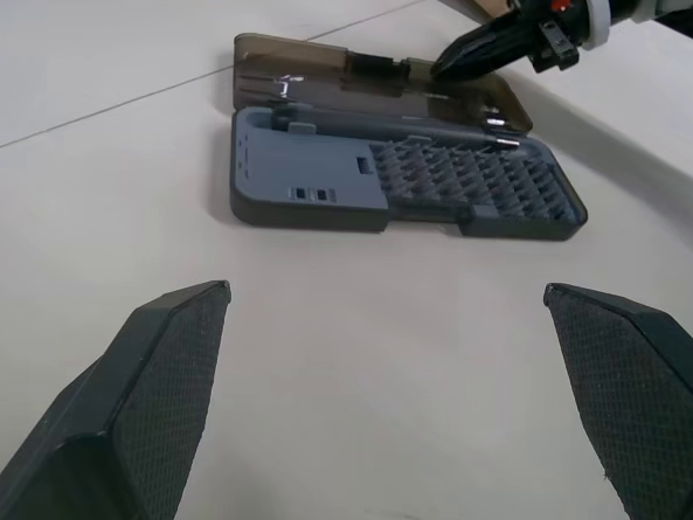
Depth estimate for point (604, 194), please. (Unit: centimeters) 31.5 cm or so.
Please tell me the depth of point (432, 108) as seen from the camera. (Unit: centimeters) 33.0 cm from the camera.
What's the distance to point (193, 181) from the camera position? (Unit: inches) It's roughly 9.6 in from the lens.
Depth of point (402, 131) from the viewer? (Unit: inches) About 10.8 in from the camera.
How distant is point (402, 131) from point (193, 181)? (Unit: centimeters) Estimated: 12.3 cm.
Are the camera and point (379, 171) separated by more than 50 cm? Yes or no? No.
